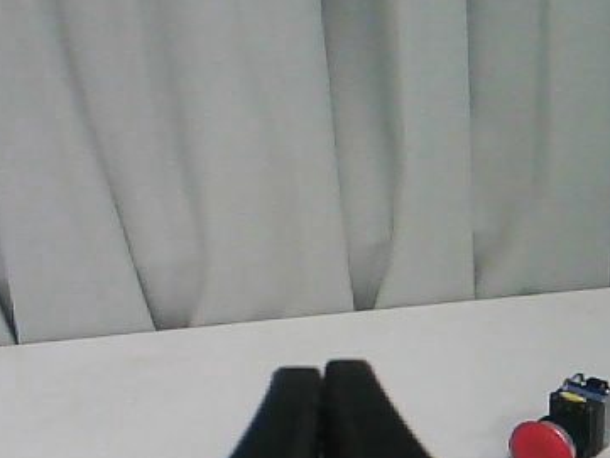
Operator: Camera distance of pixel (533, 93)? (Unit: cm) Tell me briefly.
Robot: 62.9 centimeters from the camera.
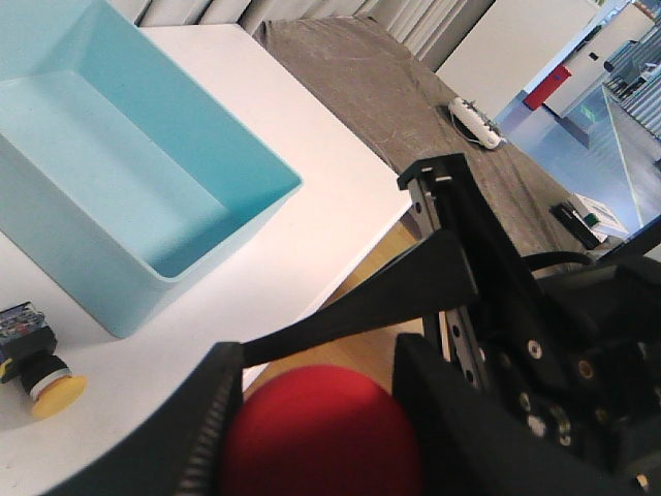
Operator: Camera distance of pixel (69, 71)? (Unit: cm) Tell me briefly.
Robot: 59.7 centimeters from the camera.
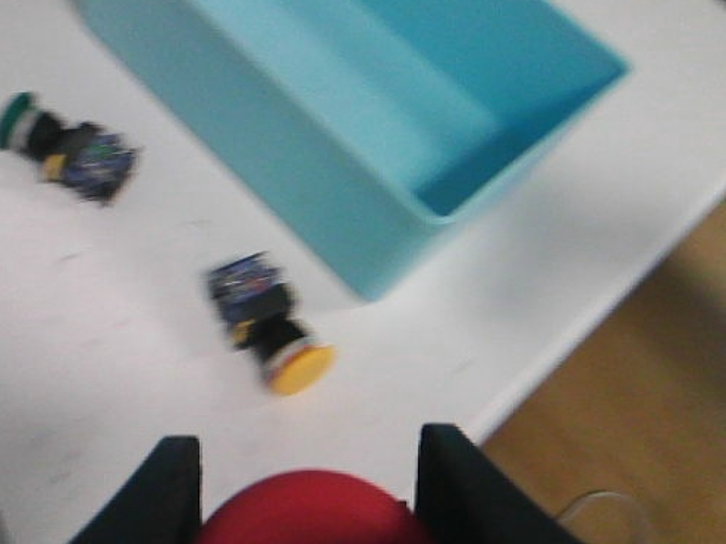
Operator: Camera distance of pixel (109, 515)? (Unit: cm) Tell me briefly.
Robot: 7.8 centimeters from the camera.
